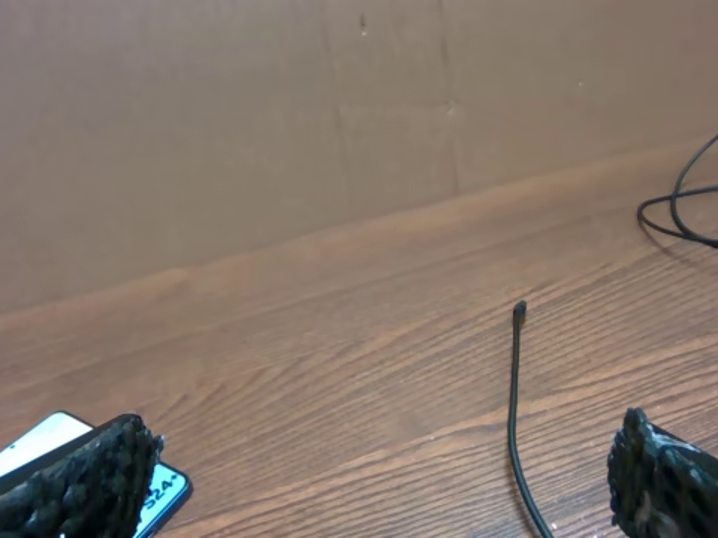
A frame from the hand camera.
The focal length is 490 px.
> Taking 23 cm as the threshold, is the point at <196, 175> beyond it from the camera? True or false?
True.
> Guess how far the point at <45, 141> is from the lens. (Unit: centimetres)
52.7 cm.
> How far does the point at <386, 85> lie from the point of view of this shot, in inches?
23.2 in.
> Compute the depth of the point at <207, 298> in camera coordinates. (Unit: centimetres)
52.8 cm.
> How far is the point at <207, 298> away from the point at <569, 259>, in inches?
14.8 in.
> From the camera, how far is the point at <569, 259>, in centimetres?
47.0 cm.
